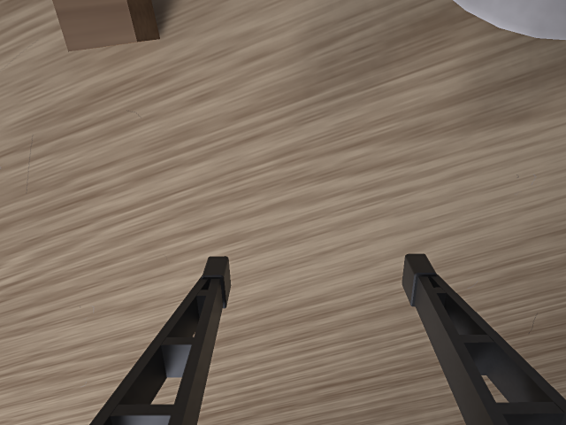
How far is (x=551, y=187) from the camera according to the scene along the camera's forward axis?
0.22 meters

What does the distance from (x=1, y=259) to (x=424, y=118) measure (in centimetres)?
25.3

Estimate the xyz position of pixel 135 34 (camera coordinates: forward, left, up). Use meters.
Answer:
(0.170, 0.059, 0.071)

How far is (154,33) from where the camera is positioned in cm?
19.0

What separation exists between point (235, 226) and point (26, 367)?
18.5 cm

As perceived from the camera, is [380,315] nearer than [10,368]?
Yes

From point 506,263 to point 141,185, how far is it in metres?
0.20

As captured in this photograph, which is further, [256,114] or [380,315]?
[380,315]

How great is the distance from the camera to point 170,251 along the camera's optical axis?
9.61 inches

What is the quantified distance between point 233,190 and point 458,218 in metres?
0.12

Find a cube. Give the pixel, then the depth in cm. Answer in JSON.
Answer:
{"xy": [105, 22], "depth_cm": 16.8}

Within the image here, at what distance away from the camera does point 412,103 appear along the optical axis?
0.20 metres

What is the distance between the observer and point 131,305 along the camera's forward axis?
0.26m

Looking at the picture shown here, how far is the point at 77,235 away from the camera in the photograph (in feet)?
0.80

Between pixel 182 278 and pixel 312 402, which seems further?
pixel 312 402

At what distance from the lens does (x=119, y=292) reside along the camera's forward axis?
25.8cm

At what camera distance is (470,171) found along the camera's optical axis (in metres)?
0.21

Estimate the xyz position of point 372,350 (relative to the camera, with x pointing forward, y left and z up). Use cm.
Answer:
(26.6, -5.6, -8.6)
